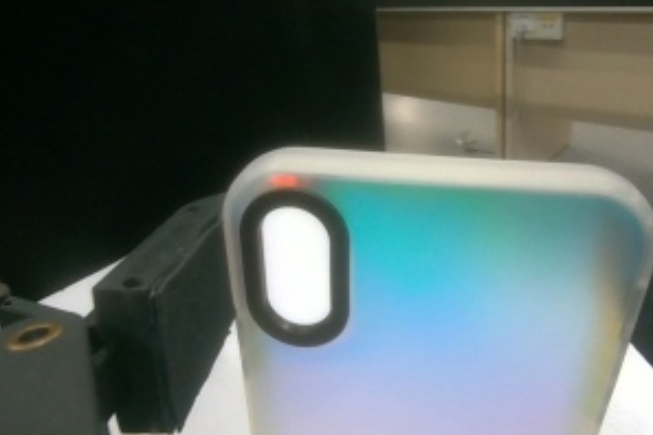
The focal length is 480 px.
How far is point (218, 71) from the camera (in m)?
1.35
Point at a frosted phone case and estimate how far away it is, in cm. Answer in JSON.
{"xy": [462, 319], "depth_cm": 7.2}
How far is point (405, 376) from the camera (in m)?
0.08
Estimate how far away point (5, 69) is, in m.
0.95
